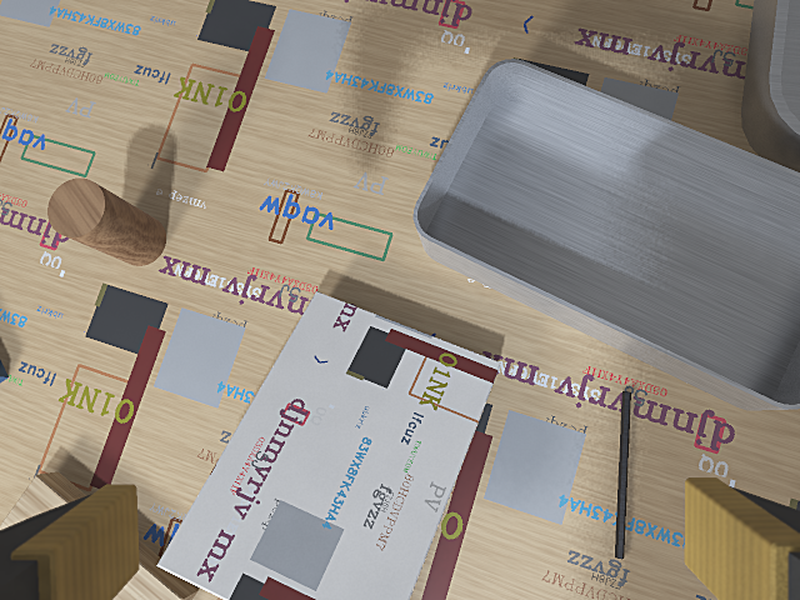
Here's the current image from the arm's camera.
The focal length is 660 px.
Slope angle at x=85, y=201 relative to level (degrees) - 0°
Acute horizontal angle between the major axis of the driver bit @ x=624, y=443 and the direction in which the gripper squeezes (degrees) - 84°
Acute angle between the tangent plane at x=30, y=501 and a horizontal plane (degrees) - 0°
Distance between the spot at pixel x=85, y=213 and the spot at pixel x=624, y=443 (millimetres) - 232 millimetres
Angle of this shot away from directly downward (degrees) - 13°
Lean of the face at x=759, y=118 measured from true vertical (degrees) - 0°
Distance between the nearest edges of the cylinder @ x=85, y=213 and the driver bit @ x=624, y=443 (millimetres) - 213 millimetres
